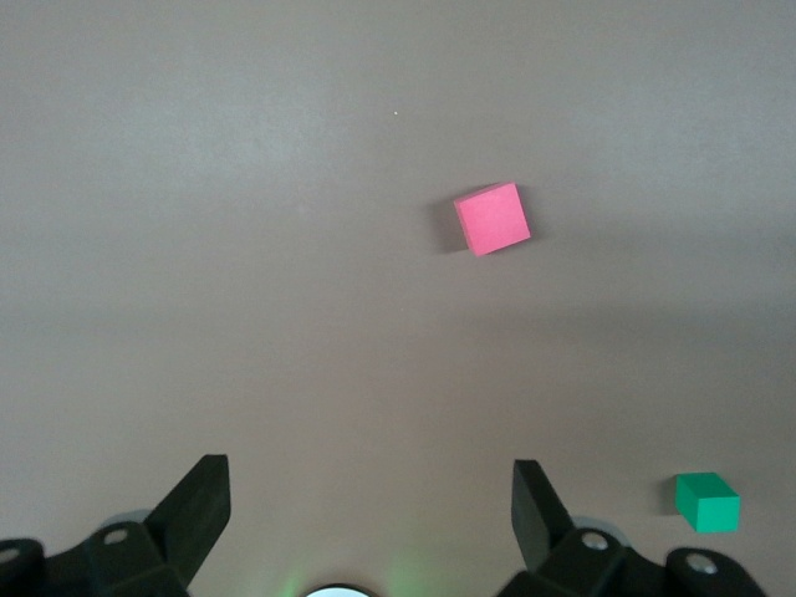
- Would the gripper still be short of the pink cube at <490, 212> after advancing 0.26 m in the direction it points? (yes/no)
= Yes
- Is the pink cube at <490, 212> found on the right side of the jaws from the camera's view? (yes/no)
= Yes
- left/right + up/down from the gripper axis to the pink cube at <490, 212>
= 0.100 m to the right, 0.126 m up
